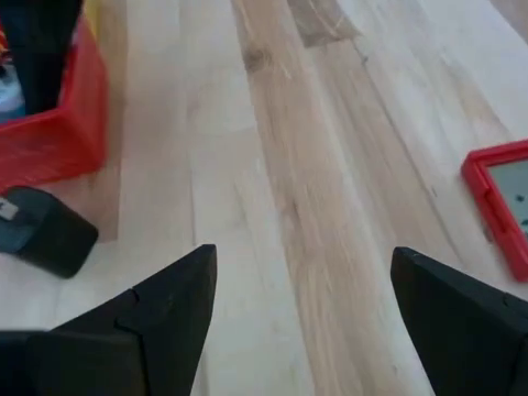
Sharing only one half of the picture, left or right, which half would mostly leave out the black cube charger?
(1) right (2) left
(1)
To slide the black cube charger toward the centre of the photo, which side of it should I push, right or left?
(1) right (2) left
(2)
